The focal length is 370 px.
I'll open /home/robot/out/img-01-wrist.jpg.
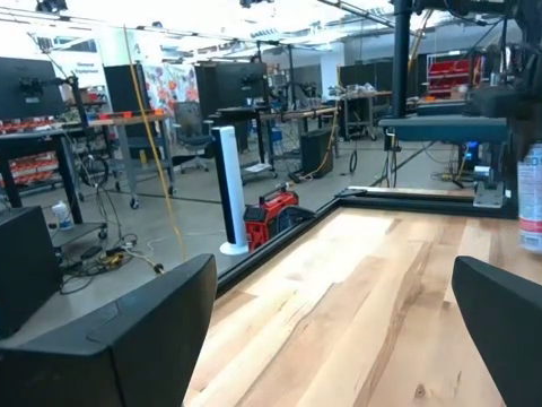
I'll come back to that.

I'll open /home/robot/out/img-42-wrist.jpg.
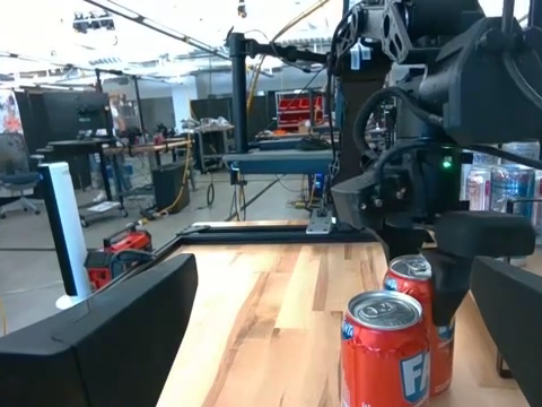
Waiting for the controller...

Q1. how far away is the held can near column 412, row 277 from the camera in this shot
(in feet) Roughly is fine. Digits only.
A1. 1

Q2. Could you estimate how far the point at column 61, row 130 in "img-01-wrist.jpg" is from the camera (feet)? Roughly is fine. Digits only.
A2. 9

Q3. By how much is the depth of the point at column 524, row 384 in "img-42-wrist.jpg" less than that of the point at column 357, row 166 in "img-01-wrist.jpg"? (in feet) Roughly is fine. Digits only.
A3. 13

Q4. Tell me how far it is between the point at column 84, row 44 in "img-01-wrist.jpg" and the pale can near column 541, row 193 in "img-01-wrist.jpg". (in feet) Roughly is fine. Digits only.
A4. 18

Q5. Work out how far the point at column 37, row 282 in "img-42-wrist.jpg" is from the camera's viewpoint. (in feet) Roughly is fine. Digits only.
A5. 9

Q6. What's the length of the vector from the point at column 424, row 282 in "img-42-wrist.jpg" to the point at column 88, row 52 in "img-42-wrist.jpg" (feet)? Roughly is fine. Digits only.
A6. 19

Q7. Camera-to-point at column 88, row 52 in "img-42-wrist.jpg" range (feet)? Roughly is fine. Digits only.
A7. 17

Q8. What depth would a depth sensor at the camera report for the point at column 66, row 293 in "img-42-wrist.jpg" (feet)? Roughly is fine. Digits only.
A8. 8

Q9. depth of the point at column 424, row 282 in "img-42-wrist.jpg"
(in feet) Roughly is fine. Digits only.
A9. 1

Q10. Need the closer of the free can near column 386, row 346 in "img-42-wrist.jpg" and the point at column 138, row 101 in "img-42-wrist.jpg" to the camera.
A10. free can near column 386, row 346 in "img-42-wrist.jpg"

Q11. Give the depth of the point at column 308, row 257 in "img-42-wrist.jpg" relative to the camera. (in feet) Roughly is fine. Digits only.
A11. 2

